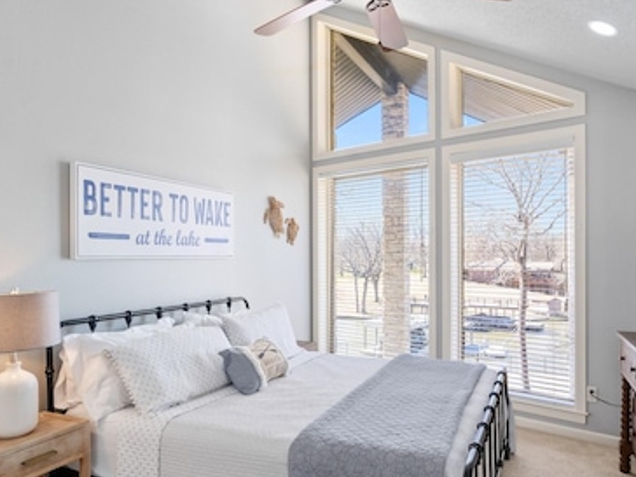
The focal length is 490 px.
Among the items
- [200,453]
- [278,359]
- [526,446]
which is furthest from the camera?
[526,446]

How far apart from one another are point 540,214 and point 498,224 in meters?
0.34

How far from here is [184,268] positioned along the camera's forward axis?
3641 millimetres

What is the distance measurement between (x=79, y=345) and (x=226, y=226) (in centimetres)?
171

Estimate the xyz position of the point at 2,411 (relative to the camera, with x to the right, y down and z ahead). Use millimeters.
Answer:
(-1395, 769, 2063)

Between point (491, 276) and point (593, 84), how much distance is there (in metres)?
1.69

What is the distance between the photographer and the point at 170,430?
2.20 metres

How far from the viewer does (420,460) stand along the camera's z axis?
1741 mm

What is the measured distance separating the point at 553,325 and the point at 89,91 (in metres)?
3.87

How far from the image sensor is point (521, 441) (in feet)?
12.4

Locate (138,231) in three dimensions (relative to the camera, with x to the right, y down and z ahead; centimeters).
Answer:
(-119, -3, 323)

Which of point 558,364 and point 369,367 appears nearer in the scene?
point 369,367

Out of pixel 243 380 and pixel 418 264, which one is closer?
pixel 243 380

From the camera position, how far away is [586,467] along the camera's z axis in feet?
10.7

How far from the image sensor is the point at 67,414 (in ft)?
8.07

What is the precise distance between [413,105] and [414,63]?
0.41 meters

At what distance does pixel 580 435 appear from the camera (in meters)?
3.79

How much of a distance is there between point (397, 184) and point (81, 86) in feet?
9.82

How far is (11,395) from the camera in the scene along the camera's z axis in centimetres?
208

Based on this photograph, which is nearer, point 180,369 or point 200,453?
point 200,453

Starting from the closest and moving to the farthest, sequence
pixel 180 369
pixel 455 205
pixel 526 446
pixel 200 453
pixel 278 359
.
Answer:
1. pixel 200 453
2. pixel 180 369
3. pixel 278 359
4. pixel 526 446
5. pixel 455 205

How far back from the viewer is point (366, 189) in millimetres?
5176

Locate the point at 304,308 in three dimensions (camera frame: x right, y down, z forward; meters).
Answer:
(-0.14, 0.77, 5.16)
